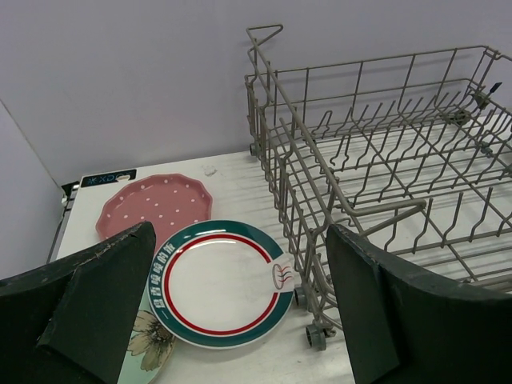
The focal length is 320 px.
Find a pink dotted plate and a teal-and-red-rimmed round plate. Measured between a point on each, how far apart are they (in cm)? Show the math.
Pink dotted plate: at (173, 202), depth ≈ 57.1 cm
Teal-and-red-rimmed round plate: at (221, 279), depth ≈ 45.2 cm
Gap across the image ≈ 14.7 cm
Depth gap = 57.1 − 45.2 = 11.9 cm
Total distance = √(gap across the image² + depth gap²) = √(14.7² + 11.9²) = 18.9 cm
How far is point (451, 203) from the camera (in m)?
0.54
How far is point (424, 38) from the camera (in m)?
0.59
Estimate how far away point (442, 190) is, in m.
0.56
